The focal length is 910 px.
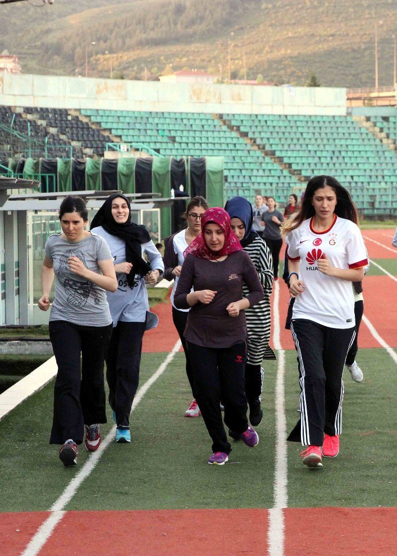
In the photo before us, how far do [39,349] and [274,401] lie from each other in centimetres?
442

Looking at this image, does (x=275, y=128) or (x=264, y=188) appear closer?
(x=264, y=188)

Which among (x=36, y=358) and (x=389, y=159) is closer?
(x=36, y=358)

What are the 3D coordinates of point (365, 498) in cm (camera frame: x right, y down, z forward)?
(98, 129, 533)

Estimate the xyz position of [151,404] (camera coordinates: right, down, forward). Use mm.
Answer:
(-433, 1161, 8366)

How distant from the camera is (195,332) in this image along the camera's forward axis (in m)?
6.09

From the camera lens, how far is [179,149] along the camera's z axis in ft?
167

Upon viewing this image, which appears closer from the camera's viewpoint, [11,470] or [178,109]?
[11,470]

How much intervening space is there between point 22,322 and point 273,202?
7.70 m

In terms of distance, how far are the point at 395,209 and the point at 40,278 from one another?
127 ft

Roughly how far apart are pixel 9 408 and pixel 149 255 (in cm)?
210

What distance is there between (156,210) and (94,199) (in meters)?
8.18

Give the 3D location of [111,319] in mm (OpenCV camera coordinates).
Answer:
(-609, 292, 6378)

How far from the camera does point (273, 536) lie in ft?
15.5

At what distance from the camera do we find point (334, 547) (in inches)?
179

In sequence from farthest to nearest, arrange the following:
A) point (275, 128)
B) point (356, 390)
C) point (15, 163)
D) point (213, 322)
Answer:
point (275, 128) > point (15, 163) > point (356, 390) > point (213, 322)

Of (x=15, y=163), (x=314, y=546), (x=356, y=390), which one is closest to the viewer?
(x=314, y=546)

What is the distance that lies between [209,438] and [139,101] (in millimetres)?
51000

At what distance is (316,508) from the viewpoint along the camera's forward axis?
203 inches

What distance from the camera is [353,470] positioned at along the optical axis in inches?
234

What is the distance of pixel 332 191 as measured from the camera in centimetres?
601

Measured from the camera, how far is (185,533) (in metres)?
4.79

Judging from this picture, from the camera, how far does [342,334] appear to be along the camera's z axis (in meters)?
5.95
